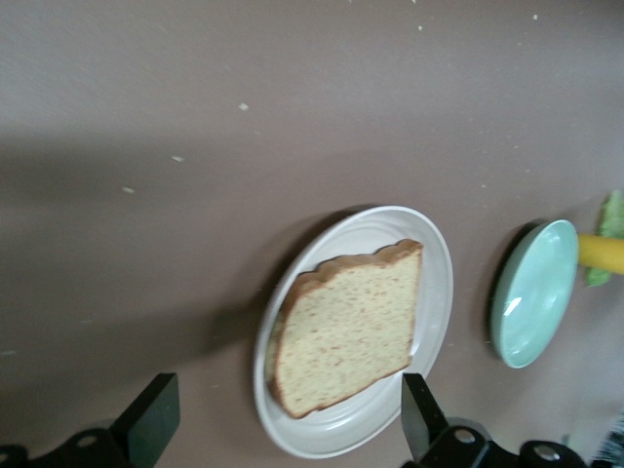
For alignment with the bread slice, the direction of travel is right.
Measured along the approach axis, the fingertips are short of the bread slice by 0.112 m.
